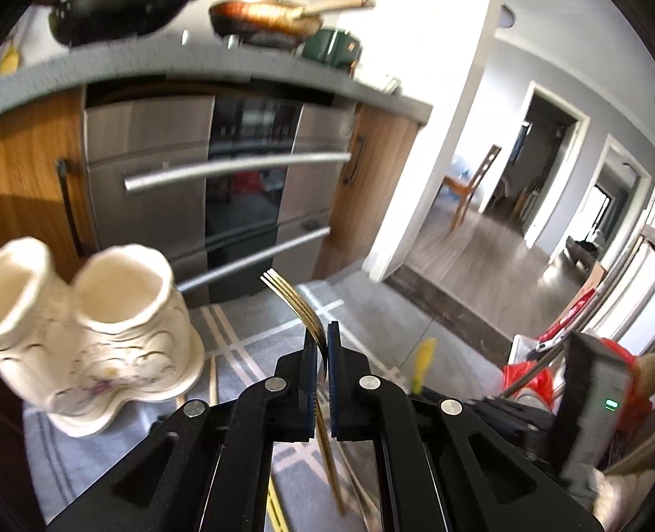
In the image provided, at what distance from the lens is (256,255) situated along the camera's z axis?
0.546 meters

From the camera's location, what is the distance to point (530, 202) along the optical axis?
3.551 metres

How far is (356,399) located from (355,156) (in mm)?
704

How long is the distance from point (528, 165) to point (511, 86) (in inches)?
77.40

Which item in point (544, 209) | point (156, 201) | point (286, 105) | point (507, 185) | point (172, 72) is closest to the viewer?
point (172, 72)

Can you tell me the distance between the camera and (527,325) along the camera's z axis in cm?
133.1

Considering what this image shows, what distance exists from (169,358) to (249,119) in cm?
39.1

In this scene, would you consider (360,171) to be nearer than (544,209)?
Yes

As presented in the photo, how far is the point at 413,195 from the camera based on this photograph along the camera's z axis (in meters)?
1.011

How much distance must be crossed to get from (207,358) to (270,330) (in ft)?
0.261

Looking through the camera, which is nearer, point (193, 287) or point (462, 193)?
point (193, 287)

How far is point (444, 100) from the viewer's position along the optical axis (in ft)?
2.539

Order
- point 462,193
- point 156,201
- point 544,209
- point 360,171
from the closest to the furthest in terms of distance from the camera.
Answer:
point 156,201 → point 360,171 → point 462,193 → point 544,209

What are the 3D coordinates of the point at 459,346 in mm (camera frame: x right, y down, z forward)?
(607, 366, 1063)

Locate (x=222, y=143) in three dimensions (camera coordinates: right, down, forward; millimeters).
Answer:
(-172, -202, 376)

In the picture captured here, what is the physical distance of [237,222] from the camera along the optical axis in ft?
1.676

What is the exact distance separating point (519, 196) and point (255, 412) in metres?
5.293

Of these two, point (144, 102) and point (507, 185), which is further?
point (507, 185)

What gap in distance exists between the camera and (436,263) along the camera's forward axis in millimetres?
1581

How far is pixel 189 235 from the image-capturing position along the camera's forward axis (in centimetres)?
43.3

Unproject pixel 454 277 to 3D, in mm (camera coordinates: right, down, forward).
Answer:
(794, 70, 1516)

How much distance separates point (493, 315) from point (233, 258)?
4.733 ft

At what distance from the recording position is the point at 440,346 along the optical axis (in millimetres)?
1034
